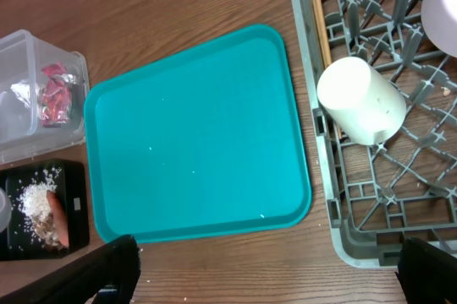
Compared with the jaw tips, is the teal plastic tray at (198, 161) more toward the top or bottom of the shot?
top
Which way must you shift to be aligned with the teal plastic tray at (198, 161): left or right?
left
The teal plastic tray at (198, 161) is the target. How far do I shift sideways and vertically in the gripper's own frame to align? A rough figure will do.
12 cm left and 13 cm down
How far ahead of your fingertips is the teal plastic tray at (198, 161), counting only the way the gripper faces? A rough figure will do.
33 cm
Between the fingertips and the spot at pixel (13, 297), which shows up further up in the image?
the fingertips
